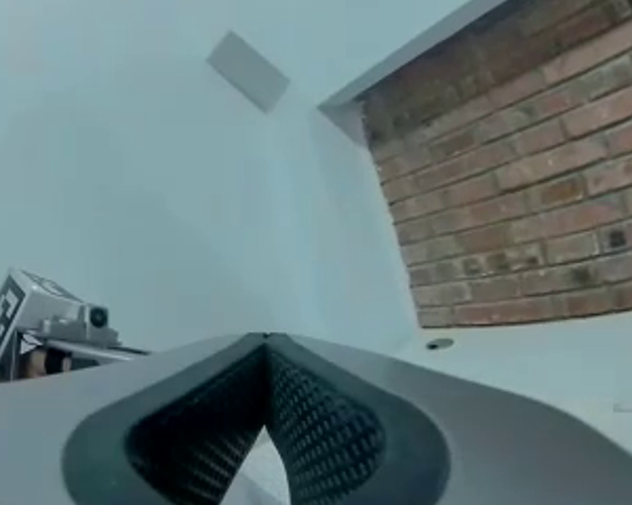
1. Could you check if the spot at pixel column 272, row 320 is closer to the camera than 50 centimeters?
No
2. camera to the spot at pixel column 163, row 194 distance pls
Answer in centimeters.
Estimated at 63.9 centimeters.
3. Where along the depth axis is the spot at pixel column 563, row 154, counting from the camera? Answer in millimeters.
About 538 millimeters from the camera.
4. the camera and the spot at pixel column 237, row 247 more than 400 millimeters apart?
Yes
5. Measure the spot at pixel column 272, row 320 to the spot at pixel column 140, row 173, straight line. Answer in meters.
My estimate is 0.463 meters.
